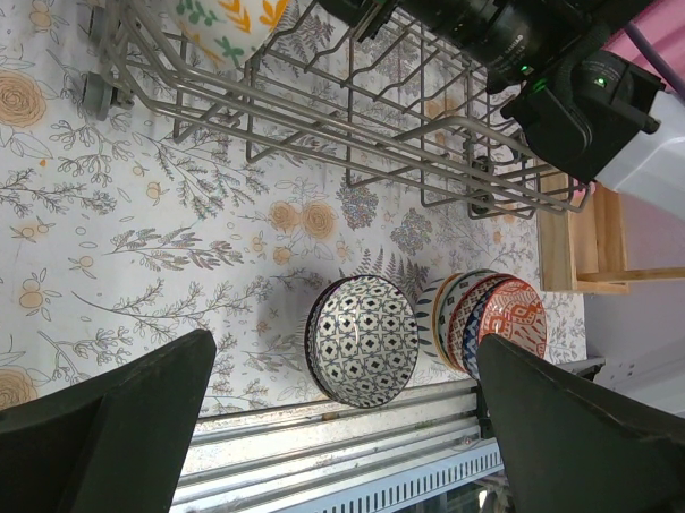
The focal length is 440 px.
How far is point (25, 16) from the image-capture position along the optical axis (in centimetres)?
31.9

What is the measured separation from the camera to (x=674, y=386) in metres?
0.403

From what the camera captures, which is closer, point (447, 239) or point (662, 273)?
point (447, 239)

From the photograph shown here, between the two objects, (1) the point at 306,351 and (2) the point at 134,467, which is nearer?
(2) the point at 134,467

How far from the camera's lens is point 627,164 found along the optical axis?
0.969ft

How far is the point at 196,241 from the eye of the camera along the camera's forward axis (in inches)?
14.84

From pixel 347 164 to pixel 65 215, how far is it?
0.253 metres

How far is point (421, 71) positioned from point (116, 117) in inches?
14.89

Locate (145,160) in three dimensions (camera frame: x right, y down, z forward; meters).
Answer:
(-0.159, -0.078, 0.359)

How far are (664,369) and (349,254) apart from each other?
33.2 centimetres

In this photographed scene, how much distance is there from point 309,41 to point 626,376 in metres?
0.499

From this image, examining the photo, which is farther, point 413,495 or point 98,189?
point 413,495

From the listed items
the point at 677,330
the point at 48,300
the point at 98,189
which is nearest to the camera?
the point at 48,300

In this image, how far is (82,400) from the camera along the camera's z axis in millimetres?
77

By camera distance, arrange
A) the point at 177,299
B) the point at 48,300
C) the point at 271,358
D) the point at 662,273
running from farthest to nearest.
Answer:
the point at 662,273, the point at 271,358, the point at 177,299, the point at 48,300

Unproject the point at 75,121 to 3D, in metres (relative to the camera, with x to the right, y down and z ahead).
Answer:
(-0.199, -0.100, 0.331)

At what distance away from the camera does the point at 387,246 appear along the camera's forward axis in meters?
0.514

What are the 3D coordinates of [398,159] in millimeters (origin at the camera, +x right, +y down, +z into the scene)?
(43, -75, 338)

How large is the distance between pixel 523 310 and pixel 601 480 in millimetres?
431

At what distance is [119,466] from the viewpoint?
0.075 metres

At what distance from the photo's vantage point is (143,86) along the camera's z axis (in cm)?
36.1

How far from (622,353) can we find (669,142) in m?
0.696

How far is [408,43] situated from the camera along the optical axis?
1.883ft
